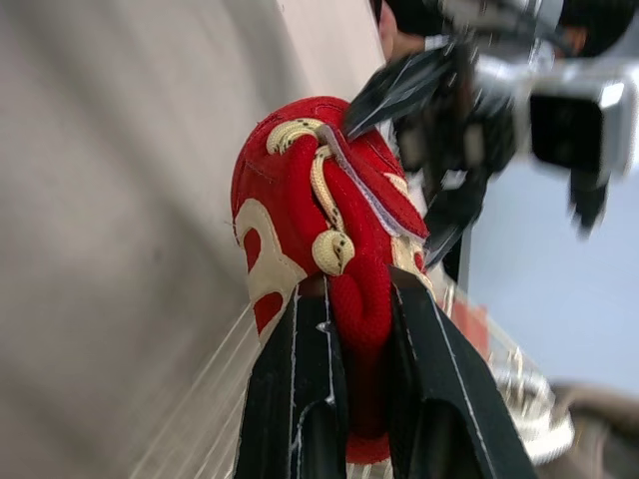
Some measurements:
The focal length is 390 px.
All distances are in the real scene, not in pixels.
**Question:** How far is the point at (x=294, y=219) located from the point at (x=238, y=214)? No need to be exact.
**Answer:** 4 cm

**Question:** Distance from camera to the point at (x=470, y=206): does it exceed 40 cm?
1. No
2. Yes
**Answer:** 1. No

**Question:** quick check: the point at (x=343, y=257) or the point at (x=437, y=150) closer to cam?
1. the point at (x=437, y=150)
2. the point at (x=343, y=257)
**Answer:** 2. the point at (x=343, y=257)

**Question:** Depth of the point at (x=167, y=285) from the viewer?
1. 14 cm
2. 9 cm
3. 40 cm
4. 24 cm
**Answer:** 4. 24 cm

**Question:** What's the depth of the point at (x=294, y=219) in this frame?
1. 10 cm
2. 5 cm
**Answer:** 1. 10 cm

**Question:** Is the point at (x=238, y=214) in excess of 6.4 cm from the lens?
1. No
2. Yes
**Answer:** 2. Yes

**Question:** Give me the direct distance from the point at (x=470, y=206) to the point at (x=343, y=257).
1. 15 cm
2. 8 cm
**Answer:** 1. 15 cm

**Question:** What is the distance between the camera and the point at (x=423, y=98)?
1. 16 cm
2. 10 cm
3. 25 cm
**Answer:** 1. 16 cm

